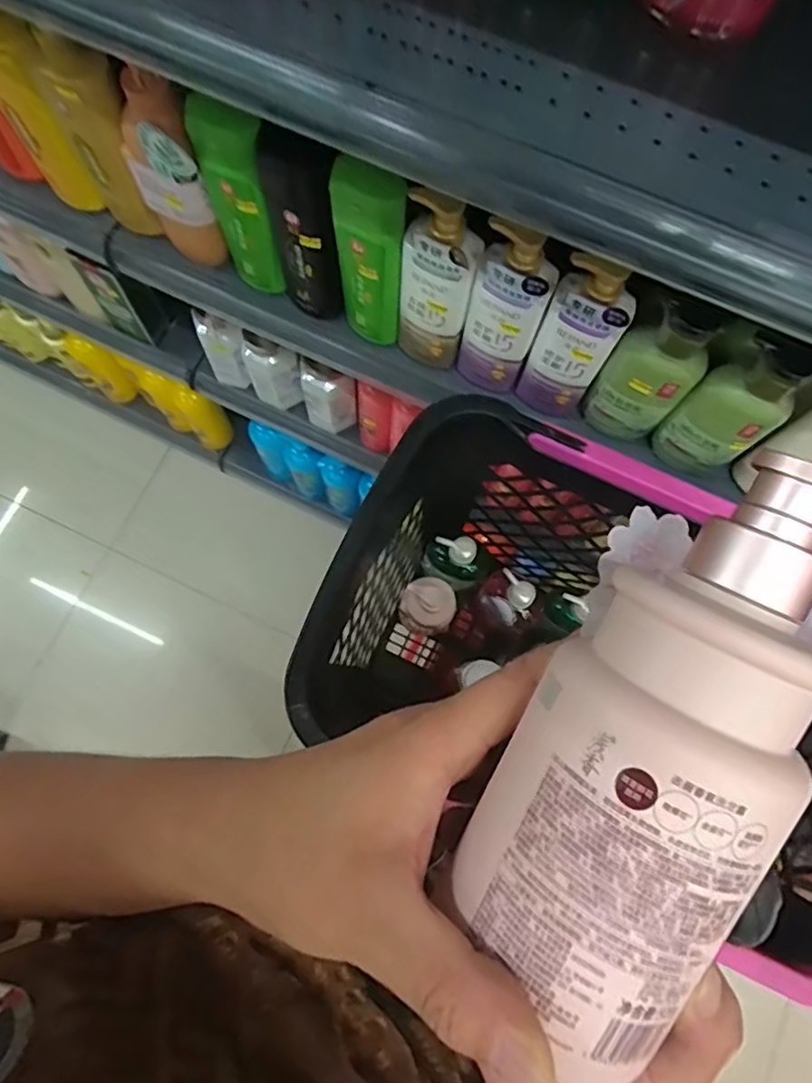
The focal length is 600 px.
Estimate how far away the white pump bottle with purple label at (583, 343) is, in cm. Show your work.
Edge pixels: (611, 262), (547, 414)
Real size ≈ 16.7 cm
Size in the image = √((611 − 547)² + (414 − 262)²) = 165 px
Depth = focal length × real size ÷ size in the image = 600 × 16.7 ÷ 165 = 60.7 cm
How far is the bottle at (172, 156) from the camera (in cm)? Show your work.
Edge pixels: (131, 65), (195, 262)
Real size ≈ 21.8 cm
Size in the image = √((195 − 131)² + (262 − 65)²) = 207 px
Depth = focal length × real size ÷ size in the image = 600 × 21.8 ÷ 207 = 63.2 cm
